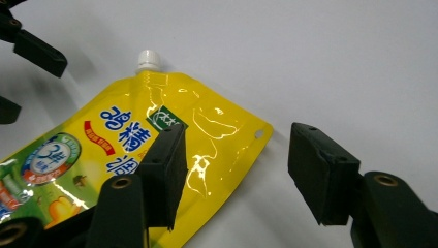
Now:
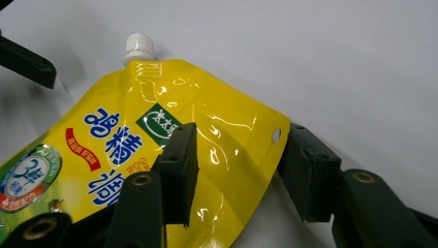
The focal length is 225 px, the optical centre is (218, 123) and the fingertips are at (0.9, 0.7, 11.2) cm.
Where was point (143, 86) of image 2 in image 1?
[151, 91]
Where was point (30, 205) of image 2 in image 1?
[56, 179]
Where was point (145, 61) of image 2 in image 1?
[154, 72]
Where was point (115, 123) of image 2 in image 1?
[127, 119]
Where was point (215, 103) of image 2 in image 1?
[210, 109]
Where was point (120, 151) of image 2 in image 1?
[131, 141]
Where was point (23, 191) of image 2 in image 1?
[48, 169]
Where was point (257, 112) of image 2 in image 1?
[243, 117]
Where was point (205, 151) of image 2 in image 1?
[201, 144]
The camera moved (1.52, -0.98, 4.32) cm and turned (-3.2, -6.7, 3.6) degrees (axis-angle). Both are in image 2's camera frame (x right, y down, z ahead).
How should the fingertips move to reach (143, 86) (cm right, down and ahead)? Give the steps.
Same point in image 1: (151, 91)
Lens distortion: small
With the camera's turn undone = (151, 91) rotated by (3.2, 6.7, -3.6) degrees = (176, 83)
Parallax in x = 176 - 143 = 33 px
Pixels from centre = 176 - 218 = -42 px
Depth = (focal length * move right - pixels from centre * move ahead) / parallax = (225 * 1.52 - (-42) * 4.32) / 33 = (342 - (-181.44)) / 33 = 523.44 / 33 = 15.9 cm
Right of the camera = (x - centre x) * depth / focal length = (143 - 218) * 15.9 / 225 = -5.3 cm
Down from the camera = (y - centre y) * depth / focal length = (86 - 123) * 15.9 / 225 = -2.6 cm
From the fingertips = (right, down, depth) - fingertips = (-5.3, -2.6, 15.9) - (0.9, 0.7, 11.2) = (-6.2, -3.3, 4.7) cm
If I closed now, would that point be between the fingertips? no
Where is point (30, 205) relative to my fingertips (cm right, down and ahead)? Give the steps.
Same point in image 1: (56, 179)
Lens distortion: small
With the camera's turn undone = (56, 179) rotated by (3.2, 6.7, -3.6) degrees = (98, 171)
Parallax in x = 98 - 30 = 68 px
Pixels from centre = 98 - 218 = -120 px
Depth = (focal length * move right - pixels from centre * move ahead) / parallax = (225 * 1.52 - (-120) * 4.32) / 68 = (342 - (-518.4)) / 68 = 860.4 / 68 = 12.7 cm
Right of the camera = (x - centre x) * depth / focal length = (30 - 218) * 12.7 / 225 = -10.6 cm
Down from the camera = (y - centre y) * depth / focal length = (205 - 123) * 12.7 / 225 = 4.6 cm
From the fingertips = (right, down, depth) - fingertips = (-10.6, 4.6, 12.7) - (0.9, 0.7, 11.2) = (-11.5, 3.9, 1.5) cm
If I closed now, would that point be between the fingertips? no
